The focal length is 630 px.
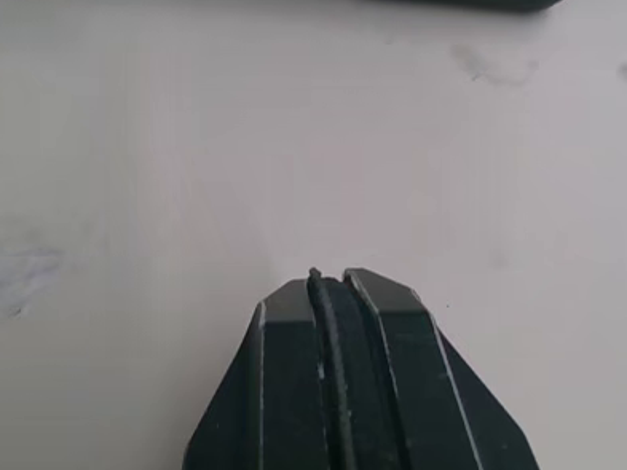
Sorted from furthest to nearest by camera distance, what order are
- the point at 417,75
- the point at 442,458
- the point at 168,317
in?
1. the point at 417,75
2. the point at 168,317
3. the point at 442,458

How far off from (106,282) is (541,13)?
13.7cm

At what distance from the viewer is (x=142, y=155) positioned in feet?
0.425

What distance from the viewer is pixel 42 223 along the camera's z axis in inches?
4.66

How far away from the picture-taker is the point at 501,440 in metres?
0.062

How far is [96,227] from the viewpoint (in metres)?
0.120

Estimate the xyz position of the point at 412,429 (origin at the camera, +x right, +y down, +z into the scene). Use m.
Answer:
(0.009, 0.019, 0.061)

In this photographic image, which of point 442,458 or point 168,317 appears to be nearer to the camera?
point 442,458

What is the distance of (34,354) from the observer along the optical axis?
0.106 metres

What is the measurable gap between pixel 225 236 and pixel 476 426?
0.235 ft

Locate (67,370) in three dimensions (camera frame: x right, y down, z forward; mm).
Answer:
(-42, 23, 105)

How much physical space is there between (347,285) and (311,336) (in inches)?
0.52

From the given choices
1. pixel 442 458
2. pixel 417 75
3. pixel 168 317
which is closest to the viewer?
pixel 442 458

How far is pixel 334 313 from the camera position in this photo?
0.242ft

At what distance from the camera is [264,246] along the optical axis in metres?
0.123

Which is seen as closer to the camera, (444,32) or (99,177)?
(99,177)

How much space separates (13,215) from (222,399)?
74 millimetres

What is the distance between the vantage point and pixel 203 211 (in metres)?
0.125

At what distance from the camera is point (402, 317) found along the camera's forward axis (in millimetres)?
72

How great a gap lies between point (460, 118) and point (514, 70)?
0.96 inches

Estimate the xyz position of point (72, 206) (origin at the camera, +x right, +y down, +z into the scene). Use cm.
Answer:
(-4.7, -0.6, 12.1)

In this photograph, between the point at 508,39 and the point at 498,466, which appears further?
the point at 508,39

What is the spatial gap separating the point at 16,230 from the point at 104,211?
0.016 meters
